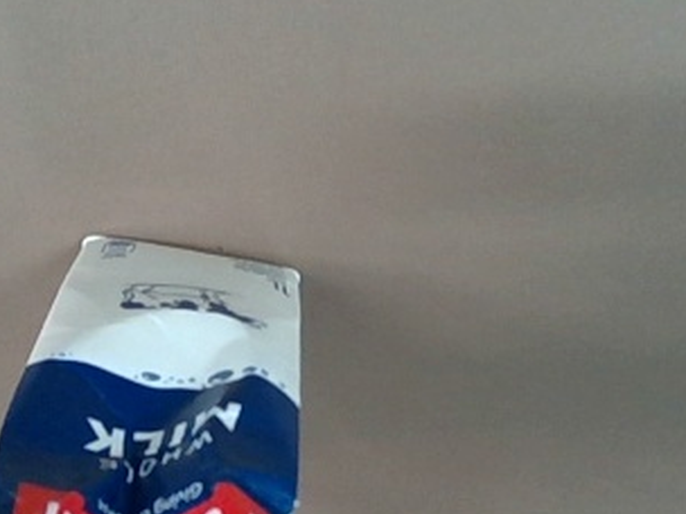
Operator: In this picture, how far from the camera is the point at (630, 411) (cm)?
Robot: Around 32.8 centimeters
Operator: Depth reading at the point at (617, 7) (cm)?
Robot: Around 28.7 centimeters
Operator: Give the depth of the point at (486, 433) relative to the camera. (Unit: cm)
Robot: Around 32.7 centimeters
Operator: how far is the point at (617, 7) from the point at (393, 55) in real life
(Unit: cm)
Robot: Around 6.8 centimeters
